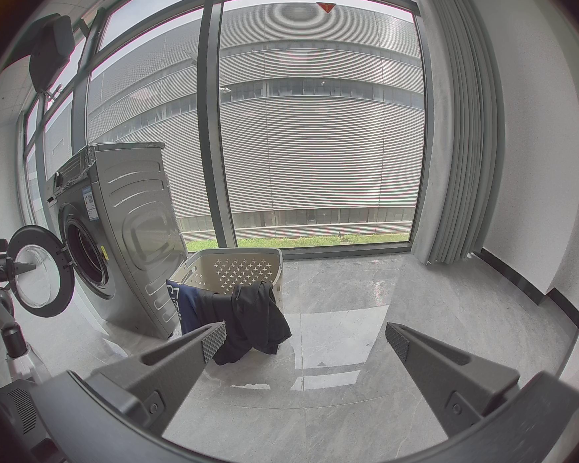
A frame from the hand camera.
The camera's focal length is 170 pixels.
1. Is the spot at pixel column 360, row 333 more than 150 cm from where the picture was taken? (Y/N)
N
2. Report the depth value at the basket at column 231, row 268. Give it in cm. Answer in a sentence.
From where the picture was taken, the basket at column 231, row 268 is about 73.4 cm away.
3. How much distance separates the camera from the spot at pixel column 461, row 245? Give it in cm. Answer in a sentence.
The depth of the spot at pixel column 461, row 245 is 92.1 cm.
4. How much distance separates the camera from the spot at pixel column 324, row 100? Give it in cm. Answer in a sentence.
Looking through the camera, the spot at pixel column 324, row 100 is about 92.5 cm away.
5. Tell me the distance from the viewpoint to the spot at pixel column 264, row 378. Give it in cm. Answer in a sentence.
From the viewpoint of this photo, the spot at pixel column 264, row 378 is 50.0 cm away.
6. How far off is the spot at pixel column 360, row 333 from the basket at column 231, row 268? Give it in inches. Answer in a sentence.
As the crow flies, the basket at column 231, row 268 to the spot at pixel column 360, row 333 is 25.1 in.
